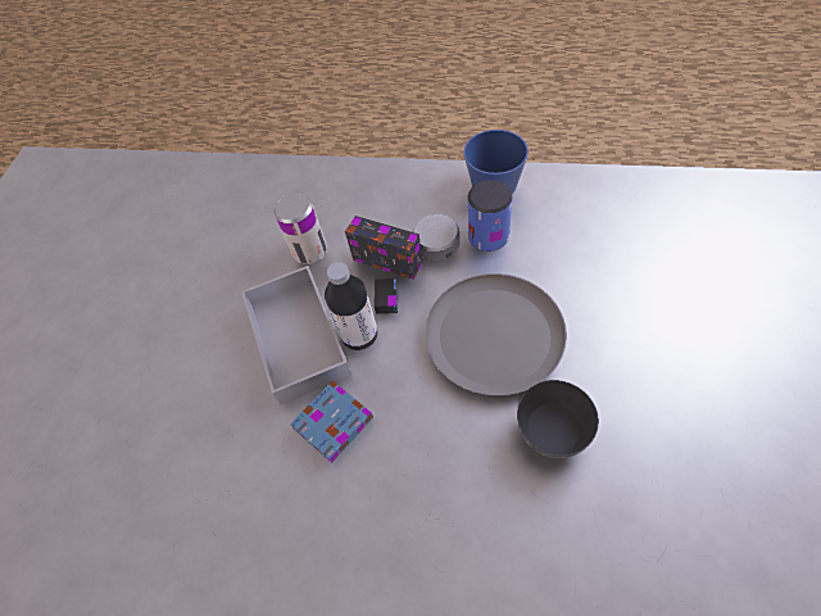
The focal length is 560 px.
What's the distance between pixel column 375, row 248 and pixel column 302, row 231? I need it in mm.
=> 127
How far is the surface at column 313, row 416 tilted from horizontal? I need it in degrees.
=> 0
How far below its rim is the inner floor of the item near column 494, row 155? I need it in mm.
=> 79
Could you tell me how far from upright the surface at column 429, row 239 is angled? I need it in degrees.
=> 89
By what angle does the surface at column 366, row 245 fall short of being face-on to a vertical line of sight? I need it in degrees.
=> 89
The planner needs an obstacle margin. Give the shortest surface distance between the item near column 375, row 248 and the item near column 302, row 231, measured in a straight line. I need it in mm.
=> 55
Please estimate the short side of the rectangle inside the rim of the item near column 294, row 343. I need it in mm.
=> 113
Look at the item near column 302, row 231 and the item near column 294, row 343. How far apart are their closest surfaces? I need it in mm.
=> 36
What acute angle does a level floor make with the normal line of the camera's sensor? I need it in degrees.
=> 57
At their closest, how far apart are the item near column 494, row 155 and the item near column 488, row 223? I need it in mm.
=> 34
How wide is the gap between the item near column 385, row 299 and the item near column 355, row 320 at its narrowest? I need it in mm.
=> 14
